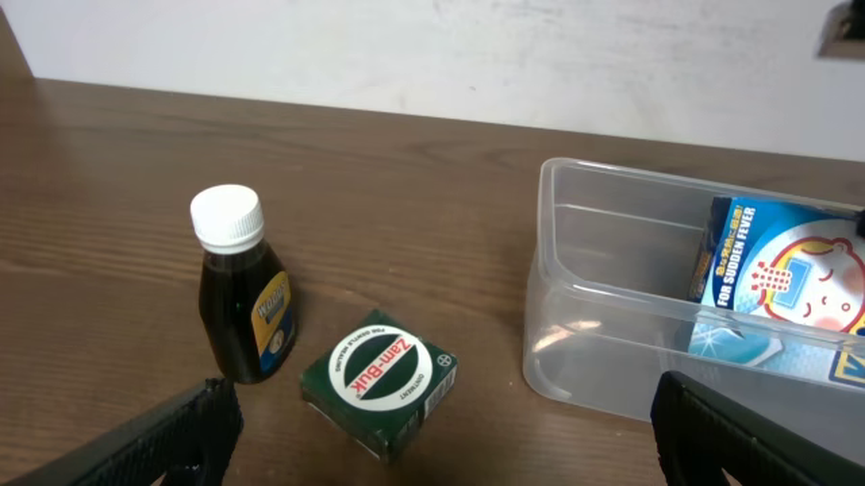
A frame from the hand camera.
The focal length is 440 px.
How wide should I open the fingers to get around the bottle at (245, 290)?
[A] 7.8 inches [B] 3.7 inches [C] 16.6 inches [D] 1.7 inches
[D]

Is the green Zam-Buk box at (376, 384) more than 4.1 inches in width?
[A] No [B] Yes
[A]

Let me know the depth of the container at (611, 317).
[A] 7.9 inches [B] 1.2 inches [C] 2.3 inches [D] 4.2 inches
[A]

How far from the white cap at (223, 208) is the bottle at (245, 290)?
[A] 1.7 inches [B] 3.6 inches [C] 7.7 inches
[A]

Depth reading at the bottle at (245, 290)?
[A] 8.5 inches [B] 4.2 inches [C] 2.1 inches
[A]

